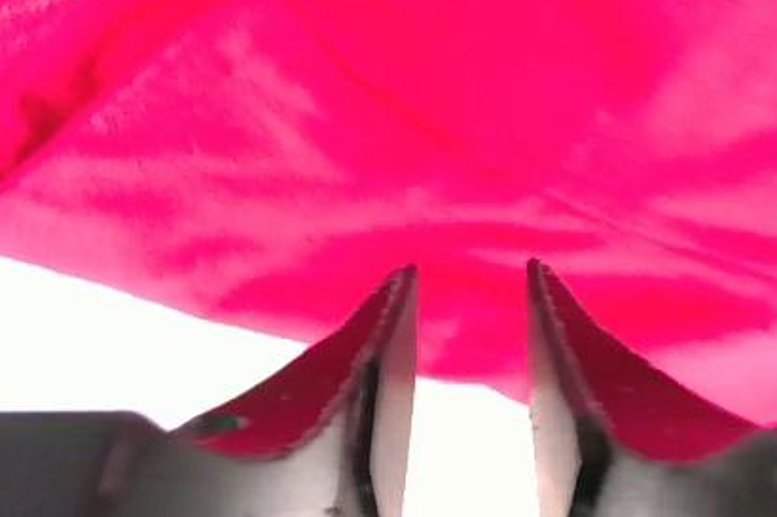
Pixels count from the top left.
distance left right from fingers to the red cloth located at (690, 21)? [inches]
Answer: 2 right
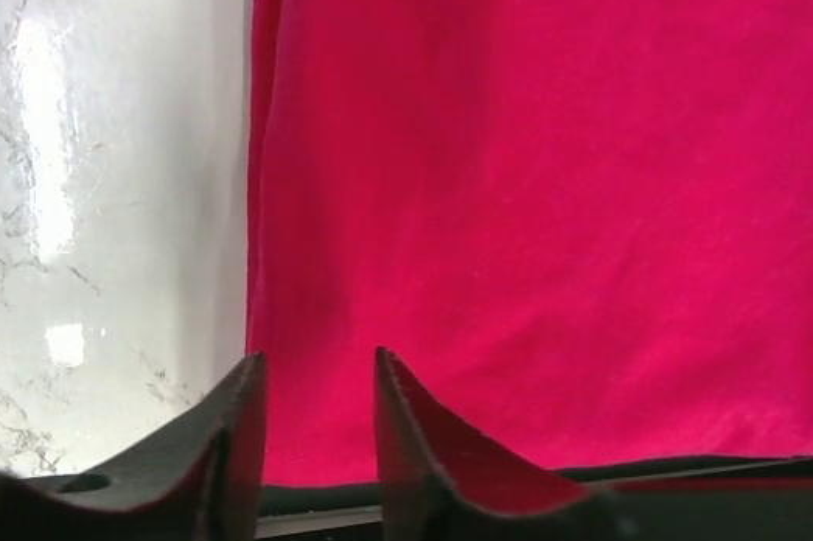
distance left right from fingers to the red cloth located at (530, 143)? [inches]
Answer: 2 right
